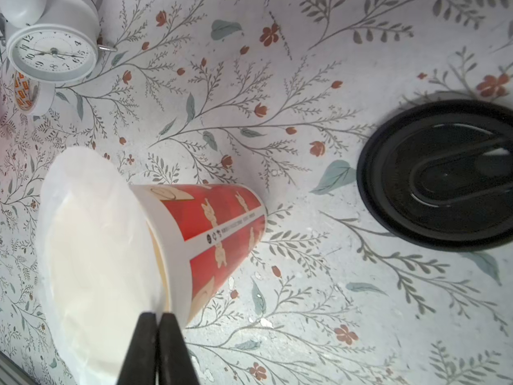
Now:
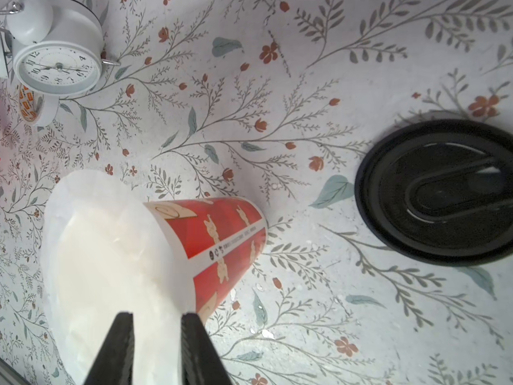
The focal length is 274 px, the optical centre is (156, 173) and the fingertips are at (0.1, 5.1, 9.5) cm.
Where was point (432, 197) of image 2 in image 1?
[437, 180]
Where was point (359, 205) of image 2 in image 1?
[361, 190]
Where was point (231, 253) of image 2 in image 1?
[230, 239]
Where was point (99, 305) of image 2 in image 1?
[93, 291]
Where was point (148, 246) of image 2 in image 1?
[139, 231]
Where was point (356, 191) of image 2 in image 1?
[358, 176]
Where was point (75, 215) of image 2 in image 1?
[68, 196]
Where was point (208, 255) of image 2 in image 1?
[206, 239]
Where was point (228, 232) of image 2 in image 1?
[227, 217]
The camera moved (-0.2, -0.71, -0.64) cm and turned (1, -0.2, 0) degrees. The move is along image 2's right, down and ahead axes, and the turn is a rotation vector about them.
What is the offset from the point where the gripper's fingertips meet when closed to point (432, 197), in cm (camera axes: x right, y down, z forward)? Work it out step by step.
Same point in image 1: (437, 180)
Lens distortion: small, but non-square pixels can throw off triangulation
Estimated depth ≈ 17.9 cm
Right of the camera = (x - centre x) · depth / focal length = (432 - 156) · 17.9 / 274 = 18.0 cm
Down from the camera = (y - centre y) · depth / focal length = (197 - 173) · 17.9 / 274 = 1.6 cm
From the fingertips = (right, down, depth) - fingertips = (18.0, 1.6, 17.9) - (0.1, 5.1, 9.5) = (17.9, -3.5, 8.4) cm
Between the fingers? no
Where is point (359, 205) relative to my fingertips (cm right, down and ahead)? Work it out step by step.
Same point in image 1: (361, 190)
Lens distortion: small, but non-square pixels can throw off triangulation
Estimated depth ≈ 20.6 cm
Right of the camera ≈ 15.3 cm
Down from the camera ≈ 2.2 cm
From the fingertips = (right, down, depth) - fingertips = (15.3, 2.2, 20.6) - (0.1, 5.1, 9.5) = (15.2, -2.9, 11.1) cm
Between the fingers? no
